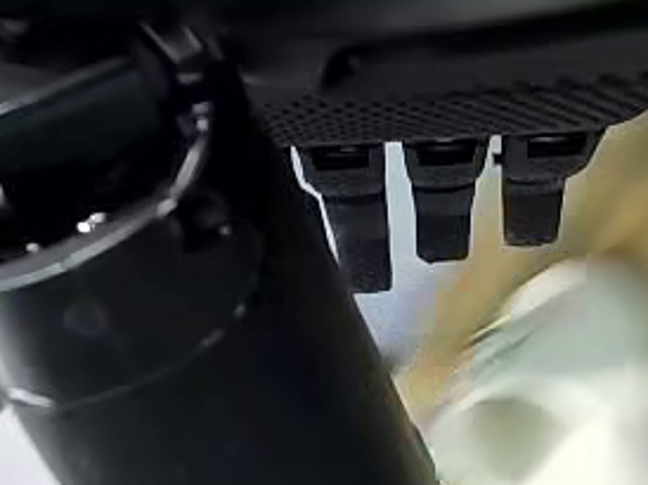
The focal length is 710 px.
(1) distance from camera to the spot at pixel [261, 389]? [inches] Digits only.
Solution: 2.3
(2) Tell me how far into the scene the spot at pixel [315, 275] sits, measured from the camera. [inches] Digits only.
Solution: 2.4
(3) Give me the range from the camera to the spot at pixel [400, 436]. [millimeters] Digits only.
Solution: 72
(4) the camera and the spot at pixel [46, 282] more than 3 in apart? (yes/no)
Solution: no
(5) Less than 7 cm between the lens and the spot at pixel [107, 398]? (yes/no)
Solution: yes
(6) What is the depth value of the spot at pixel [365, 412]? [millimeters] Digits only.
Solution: 66
